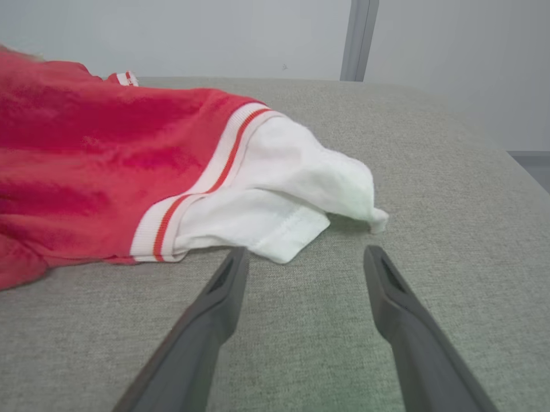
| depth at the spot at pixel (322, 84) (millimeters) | 349 |
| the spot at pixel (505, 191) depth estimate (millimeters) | 218 |
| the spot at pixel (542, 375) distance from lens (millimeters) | 124 |
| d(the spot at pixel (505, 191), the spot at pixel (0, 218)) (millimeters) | 331 |
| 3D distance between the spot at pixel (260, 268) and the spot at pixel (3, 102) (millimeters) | 168 |
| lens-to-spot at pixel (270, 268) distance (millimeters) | 158 |
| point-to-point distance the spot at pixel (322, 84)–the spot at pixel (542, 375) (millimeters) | 334 |
